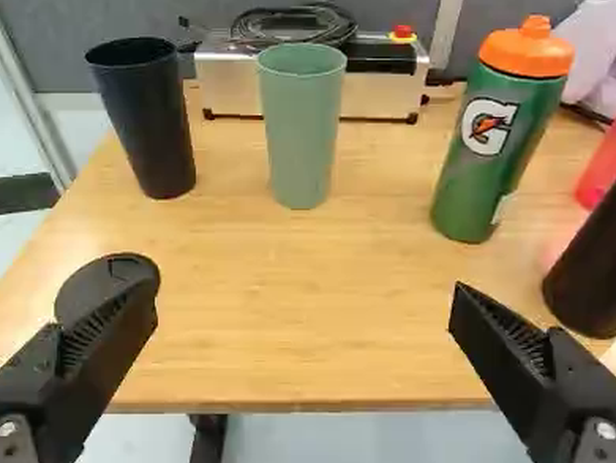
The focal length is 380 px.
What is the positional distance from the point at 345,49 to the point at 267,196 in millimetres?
275

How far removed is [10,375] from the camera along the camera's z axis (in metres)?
0.111

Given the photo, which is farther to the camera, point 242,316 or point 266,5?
point 266,5

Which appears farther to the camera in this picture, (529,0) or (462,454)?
(462,454)

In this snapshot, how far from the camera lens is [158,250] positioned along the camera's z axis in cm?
40.3

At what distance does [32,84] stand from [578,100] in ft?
3.363

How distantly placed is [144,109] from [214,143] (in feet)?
0.609

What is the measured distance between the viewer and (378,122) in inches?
23.77

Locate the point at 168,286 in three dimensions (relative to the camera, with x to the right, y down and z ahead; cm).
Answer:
(-13.6, 5.3, 36.9)

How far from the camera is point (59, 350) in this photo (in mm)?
124

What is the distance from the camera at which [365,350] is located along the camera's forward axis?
0.328m

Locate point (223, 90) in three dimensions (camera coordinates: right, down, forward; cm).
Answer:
(-13.2, -21.9, 56.8)

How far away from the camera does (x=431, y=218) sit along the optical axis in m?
0.438

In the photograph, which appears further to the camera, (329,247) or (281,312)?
(329,247)

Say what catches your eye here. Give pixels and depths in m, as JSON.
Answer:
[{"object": "metal box", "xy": [379, 95], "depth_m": 0.570}]

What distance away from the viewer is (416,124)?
602 mm

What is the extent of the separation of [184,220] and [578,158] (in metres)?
0.549

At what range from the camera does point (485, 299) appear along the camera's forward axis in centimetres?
16.1
